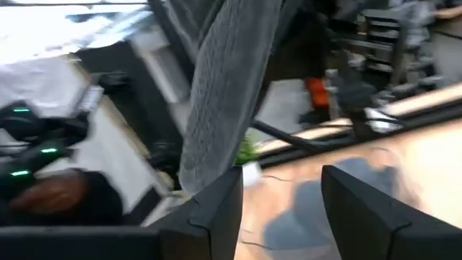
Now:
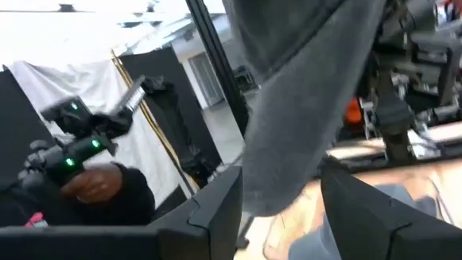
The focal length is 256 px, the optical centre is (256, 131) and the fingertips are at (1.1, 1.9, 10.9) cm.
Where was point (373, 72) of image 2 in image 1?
[328, 51]
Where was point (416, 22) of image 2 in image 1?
[370, 1]
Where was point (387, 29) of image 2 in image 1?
[343, 6]
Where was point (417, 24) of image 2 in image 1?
[371, 2]
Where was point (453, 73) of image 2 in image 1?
[405, 50]
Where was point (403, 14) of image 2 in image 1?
out of view
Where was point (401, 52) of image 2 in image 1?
[354, 29]
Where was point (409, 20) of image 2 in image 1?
out of view
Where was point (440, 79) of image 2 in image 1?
[392, 56]
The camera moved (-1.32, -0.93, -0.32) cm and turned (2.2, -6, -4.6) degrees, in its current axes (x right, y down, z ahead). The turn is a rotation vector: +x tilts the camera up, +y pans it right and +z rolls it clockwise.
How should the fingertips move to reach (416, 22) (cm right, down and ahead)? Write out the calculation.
Same point in image 1: (370, 1)
Lens distortion: small
Corrected for the turn = (370, 1) rotated by (-2.2, 6, 4.6) degrees = (412, 17)
Shift in y = 17 − 22 = -5 px, too small to triangulate
Depth by eye ≈ 26.3 cm
Right of the camera ≈ 16.7 cm
Down from the camera ≈ -11.4 cm
From the fingertips = (right, down, depth) − fingertips = (16.7, -11.4, 26.3) − (1.1, 1.9, 10.9) = (15.6, -13.3, 15.4) cm
Is that point where the fingertips would close? no
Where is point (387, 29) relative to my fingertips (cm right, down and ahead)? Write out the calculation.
Same point in image 1: (343, 6)
Lens distortion: small
Corrected for the turn = (343, 6) rotated by (-2.2, 6, 4.6) degrees = (382, 21)
Shift in y = 21 − 29 = -8 px, too small to triangulate
Depth by eye ≈ 23.5 cm
Right of the camera ≈ 12.2 cm
Down from the camera ≈ -9.5 cm
From the fingertips = (right, down, depth) − fingertips = (12.2, -9.5, 23.5) − (1.1, 1.9, 10.9) = (11.1, -11.4, 12.6) cm
Is that point where the fingertips would close? no
